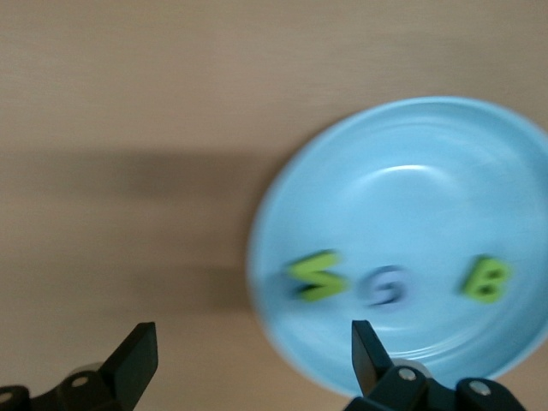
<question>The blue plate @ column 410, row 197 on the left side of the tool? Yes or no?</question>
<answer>No.</answer>
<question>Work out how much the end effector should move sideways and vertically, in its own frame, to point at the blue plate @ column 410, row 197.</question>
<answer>Right 0.097 meters / up 0.060 meters.</answer>
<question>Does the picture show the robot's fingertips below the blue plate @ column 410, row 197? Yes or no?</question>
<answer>Yes.</answer>
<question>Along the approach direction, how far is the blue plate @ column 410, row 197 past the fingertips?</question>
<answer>0.053 meters.</answer>
